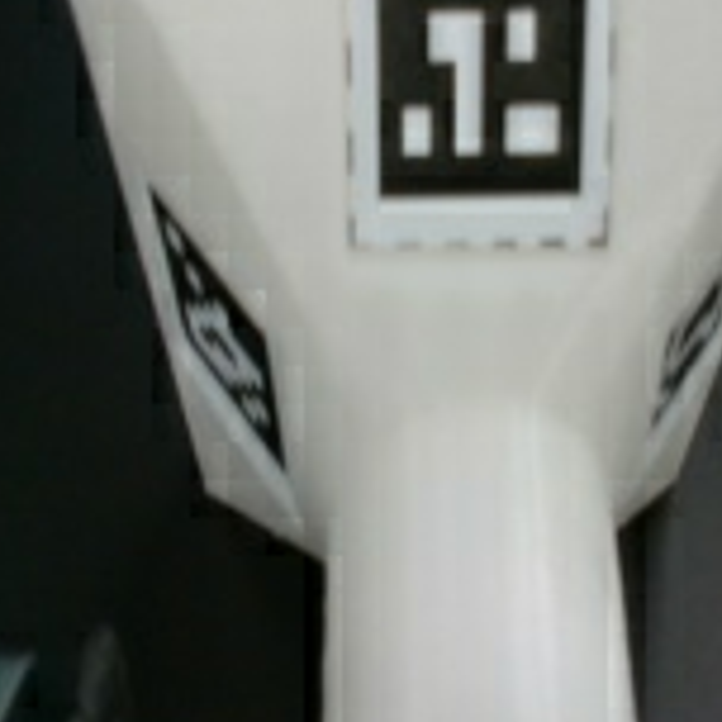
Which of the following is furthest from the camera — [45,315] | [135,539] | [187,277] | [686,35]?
[45,315]

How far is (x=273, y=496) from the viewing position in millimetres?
114

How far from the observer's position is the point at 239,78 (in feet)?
0.23

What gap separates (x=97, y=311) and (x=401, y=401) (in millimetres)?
104

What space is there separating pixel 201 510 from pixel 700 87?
0.313 ft

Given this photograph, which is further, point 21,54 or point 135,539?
point 21,54

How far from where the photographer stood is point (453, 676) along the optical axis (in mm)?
65

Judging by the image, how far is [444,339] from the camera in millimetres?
74

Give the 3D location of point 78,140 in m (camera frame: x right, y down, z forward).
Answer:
(-0.068, -0.030, 0.189)

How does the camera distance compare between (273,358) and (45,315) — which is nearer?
(273,358)

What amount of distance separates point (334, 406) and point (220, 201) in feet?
0.05

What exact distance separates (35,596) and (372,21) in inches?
3.61

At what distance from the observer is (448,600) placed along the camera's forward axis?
68 mm

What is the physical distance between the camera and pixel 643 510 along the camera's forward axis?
0.13 m

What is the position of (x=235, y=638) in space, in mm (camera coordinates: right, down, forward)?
(-20, 25, 125)

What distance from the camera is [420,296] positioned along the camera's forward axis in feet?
0.24

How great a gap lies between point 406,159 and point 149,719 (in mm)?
74

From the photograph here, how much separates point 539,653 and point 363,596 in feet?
0.06

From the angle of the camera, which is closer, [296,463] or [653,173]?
[653,173]

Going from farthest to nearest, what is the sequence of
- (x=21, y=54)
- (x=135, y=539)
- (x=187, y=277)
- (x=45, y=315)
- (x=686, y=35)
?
(x=21, y=54)
(x=45, y=315)
(x=135, y=539)
(x=187, y=277)
(x=686, y=35)

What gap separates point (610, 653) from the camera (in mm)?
69

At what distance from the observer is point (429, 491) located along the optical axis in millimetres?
73

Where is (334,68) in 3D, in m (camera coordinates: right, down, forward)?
(-0.002, -0.015, 0.071)
